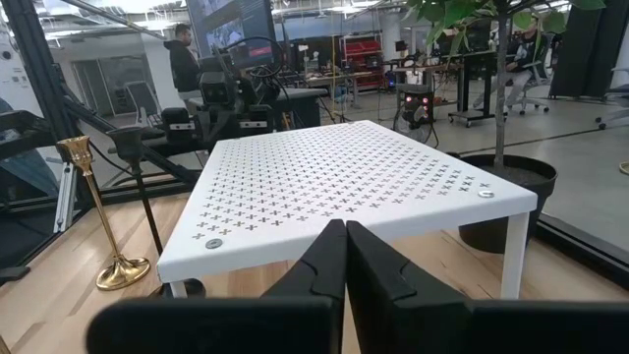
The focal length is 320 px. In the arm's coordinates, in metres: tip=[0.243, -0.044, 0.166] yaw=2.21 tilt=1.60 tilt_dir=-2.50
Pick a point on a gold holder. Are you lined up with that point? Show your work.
Gold holder: at (125, 271)
Spot straight below the gripper: below the picture
Offset right in the picture ≈ -0.290 m
Offset up in the picture ≈ 0.264 m
Picture right, in the arm's axes = (cos(yaw), sin(yaw)) = (cos(2.21), sin(2.21)) = (-0.597, 0.803)
Picture up, in the arm's axes = (-sin(yaw), cos(yaw)) = (-0.803, -0.597)
Move = offset right · picture right + offset up · picture up = -0.290 · (-0.597, 0.803) + 0.264 · (-0.803, -0.597) = (-0.039, -0.390) m
New position = tip + move = (0.243, -0.044) + (-0.039, -0.390) = (0.204, -0.434) m
Length of the move = √((-0.039)² + (-0.390)²) = 0.392 m
Lined up (within 0.02 m)? 0.392 ≥ 0.02, so no
